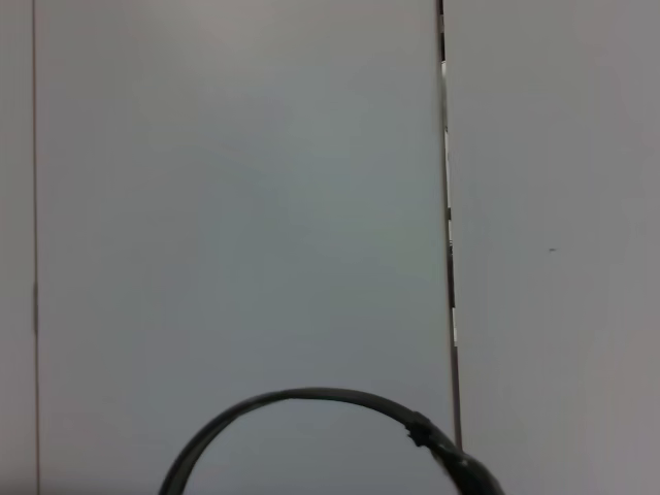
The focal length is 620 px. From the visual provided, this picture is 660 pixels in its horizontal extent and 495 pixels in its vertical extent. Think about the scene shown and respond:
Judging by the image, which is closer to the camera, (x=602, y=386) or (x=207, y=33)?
(x=602, y=386)

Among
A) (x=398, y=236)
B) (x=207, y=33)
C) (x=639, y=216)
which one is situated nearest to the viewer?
(x=639, y=216)

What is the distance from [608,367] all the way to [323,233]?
241 mm

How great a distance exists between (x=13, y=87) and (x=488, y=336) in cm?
50.7

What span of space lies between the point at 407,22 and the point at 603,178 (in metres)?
0.198

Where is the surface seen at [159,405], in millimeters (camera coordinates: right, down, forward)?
(-160, 141, 566)

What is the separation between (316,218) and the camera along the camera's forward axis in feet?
1.734

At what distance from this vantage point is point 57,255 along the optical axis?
600 millimetres

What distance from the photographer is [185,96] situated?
56.9 centimetres

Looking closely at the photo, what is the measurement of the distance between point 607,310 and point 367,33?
0.947 ft

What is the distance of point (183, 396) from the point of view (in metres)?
0.559

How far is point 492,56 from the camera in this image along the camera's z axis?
0.488 m

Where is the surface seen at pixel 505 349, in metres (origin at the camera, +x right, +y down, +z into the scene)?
(0.129, 0.077, 0.479)

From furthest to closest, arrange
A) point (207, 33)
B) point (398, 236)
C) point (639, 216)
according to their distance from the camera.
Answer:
point (207, 33), point (398, 236), point (639, 216)

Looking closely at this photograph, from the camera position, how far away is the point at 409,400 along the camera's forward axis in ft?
1.641

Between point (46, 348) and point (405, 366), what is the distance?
34.4 cm

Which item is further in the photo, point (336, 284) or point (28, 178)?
point (28, 178)

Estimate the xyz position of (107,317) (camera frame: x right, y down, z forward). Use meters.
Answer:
(-0.213, 0.063, 0.584)

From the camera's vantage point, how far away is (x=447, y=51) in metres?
0.499

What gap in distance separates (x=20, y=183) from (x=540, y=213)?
483 millimetres

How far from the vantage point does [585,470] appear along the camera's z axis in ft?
1.507

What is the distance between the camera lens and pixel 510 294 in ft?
1.572

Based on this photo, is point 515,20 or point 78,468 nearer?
point 515,20
